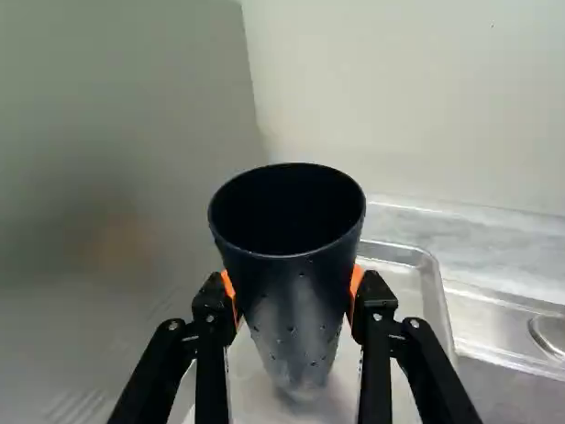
**Question:** Camera distance of the point at (436, 206)? Round it.
**Answer:** approx. 0.29 metres

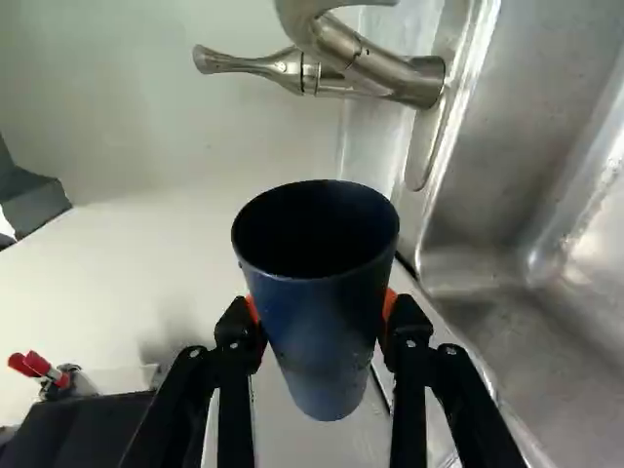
**Question:** Camera distance of the point at (348, 367)? Round it.
**Answer:** approx. 0.11 metres

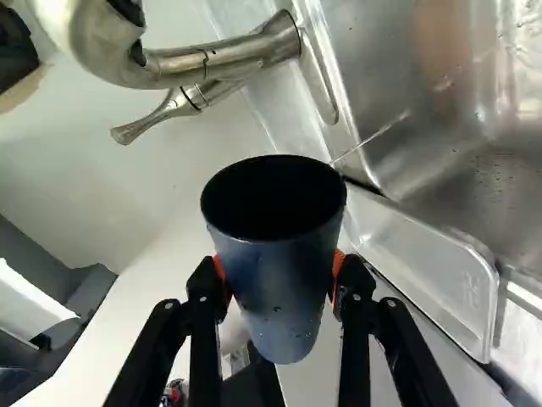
**Question:** Camera distance of the point at (136, 109)? Round it.
**Answer:** approx. 0.34 metres

